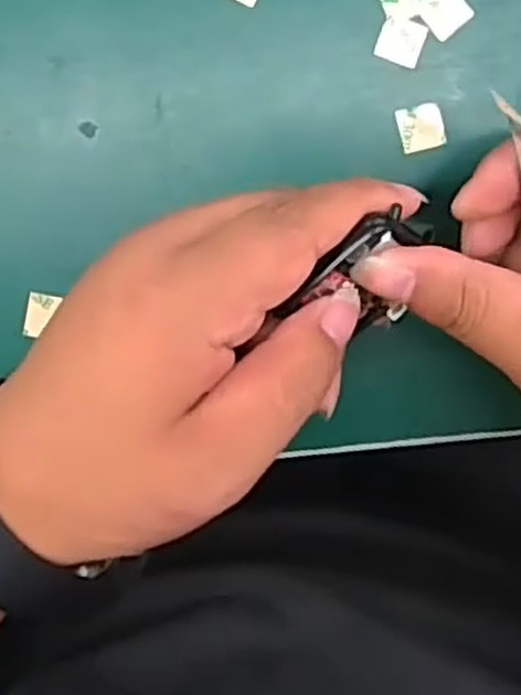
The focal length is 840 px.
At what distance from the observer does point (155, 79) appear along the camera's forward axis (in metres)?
0.279

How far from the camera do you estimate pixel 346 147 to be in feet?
0.927

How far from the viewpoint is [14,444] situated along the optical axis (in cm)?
24.3

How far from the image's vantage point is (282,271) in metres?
0.226

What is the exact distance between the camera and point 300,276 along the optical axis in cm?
22.9

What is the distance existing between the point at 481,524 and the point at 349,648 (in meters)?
0.111

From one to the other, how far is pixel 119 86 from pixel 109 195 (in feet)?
0.125

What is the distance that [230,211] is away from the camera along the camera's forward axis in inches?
9.36

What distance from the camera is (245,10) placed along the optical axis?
0.893ft

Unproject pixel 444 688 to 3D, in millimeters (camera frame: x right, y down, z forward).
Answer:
(58, 103, 286)

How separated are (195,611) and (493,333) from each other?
14.9cm

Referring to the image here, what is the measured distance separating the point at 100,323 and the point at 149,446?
3.4cm

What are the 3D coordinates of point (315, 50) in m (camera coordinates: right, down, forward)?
(0.019, -0.102, 0.274)

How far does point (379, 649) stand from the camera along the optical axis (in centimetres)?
29.7

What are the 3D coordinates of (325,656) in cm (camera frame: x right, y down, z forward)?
(2.2, 9.7, 29.8)

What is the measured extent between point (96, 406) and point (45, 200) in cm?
9.4

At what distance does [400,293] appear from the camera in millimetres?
246
